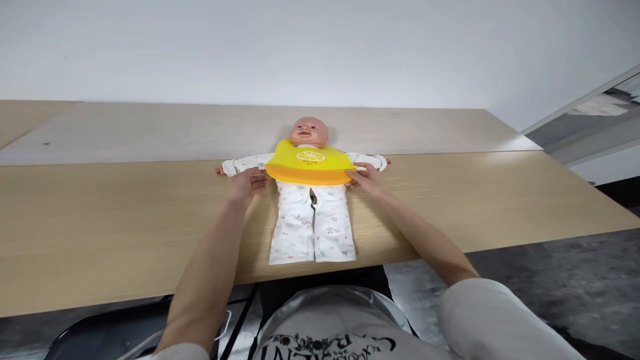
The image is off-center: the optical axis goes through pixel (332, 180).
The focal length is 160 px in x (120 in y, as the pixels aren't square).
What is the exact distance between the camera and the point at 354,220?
390mm

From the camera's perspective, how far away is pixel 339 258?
29.7 centimetres

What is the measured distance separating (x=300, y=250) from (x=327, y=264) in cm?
6.9

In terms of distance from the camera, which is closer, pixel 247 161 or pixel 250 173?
pixel 250 173

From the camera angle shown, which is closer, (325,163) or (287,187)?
(287,187)

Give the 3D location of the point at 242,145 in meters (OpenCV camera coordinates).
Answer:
(-0.309, -0.160, 0.534)

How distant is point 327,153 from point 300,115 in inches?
14.50

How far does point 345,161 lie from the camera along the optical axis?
1.391ft

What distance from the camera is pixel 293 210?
34.3cm

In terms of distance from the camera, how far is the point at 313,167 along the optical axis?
0.378m

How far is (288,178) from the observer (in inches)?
13.78

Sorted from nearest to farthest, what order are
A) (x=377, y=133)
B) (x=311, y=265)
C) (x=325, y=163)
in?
(x=311, y=265)
(x=325, y=163)
(x=377, y=133)

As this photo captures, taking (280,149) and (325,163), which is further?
(280,149)

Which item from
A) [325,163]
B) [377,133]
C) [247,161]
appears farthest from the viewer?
[377,133]

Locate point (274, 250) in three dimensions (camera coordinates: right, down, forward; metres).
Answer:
(-0.121, 0.191, 0.325)

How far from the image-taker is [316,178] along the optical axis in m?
0.364

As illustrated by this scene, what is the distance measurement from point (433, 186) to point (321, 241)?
0.377m

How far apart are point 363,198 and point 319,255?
212 millimetres

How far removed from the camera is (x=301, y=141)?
42.2 cm

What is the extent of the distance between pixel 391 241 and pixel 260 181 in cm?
37.3

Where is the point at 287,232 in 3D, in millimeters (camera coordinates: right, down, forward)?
(-92, 141, 324)

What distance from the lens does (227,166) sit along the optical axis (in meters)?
0.420

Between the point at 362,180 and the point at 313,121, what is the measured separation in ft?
0.892
